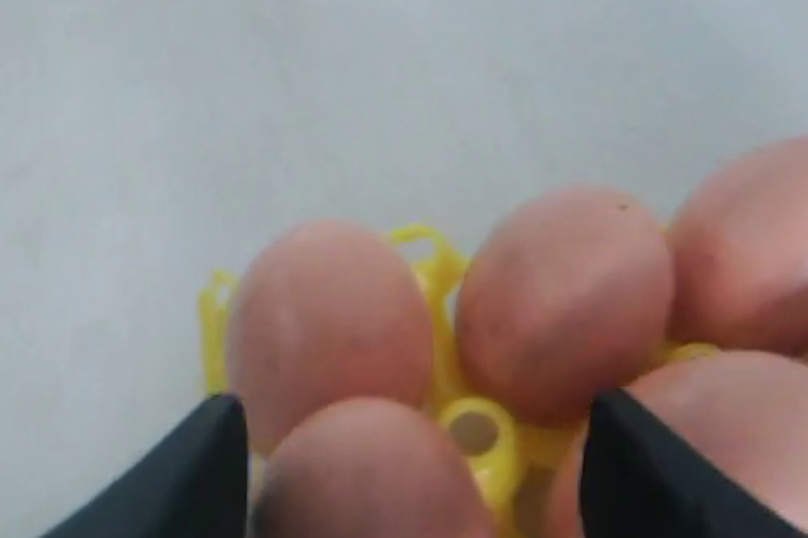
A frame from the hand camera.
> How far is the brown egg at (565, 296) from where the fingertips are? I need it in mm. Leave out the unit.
51
